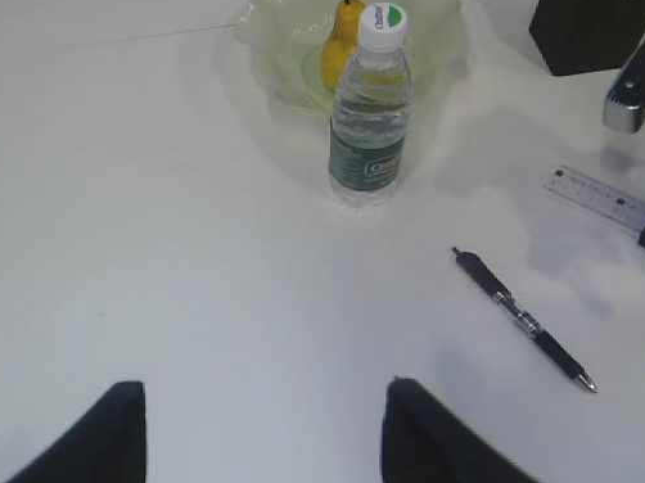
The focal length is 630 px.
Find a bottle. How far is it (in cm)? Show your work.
Position in the image: (374, 90)
Endpoints: (334, 99), (410, 111)
Span in pixels = √((410 − 334)² + (111 − 99)²) = 77 px
True span ≈ 5.7 cm
Depth = focal length × true span ÷ span in pixels = 630 × 5.7 ÷ 77 = 46.6 cm
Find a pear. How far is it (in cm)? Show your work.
Position in the image: (341, 45)
Endpoints: (325, 85), (357, 0)
Span in pixels = √((357 − 325)² + (85 − 0)²) = 91 px
True span ≈ 8.1 cm
Depth = focal length × true span ÷ span in pixels = 630 × 8.1 ÷ 91 = 56.1 cm
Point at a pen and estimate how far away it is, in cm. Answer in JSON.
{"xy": [469, 261], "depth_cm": 51.1}
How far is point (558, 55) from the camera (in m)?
0.606
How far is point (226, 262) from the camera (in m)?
0.536
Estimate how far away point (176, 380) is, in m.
0.485
